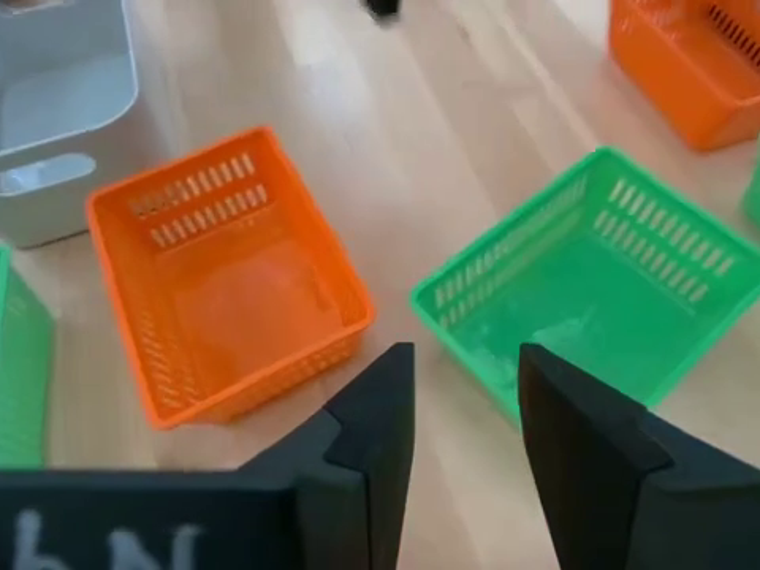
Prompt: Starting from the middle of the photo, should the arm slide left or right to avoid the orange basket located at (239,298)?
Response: right

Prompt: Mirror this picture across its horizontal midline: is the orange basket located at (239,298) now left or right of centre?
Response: left

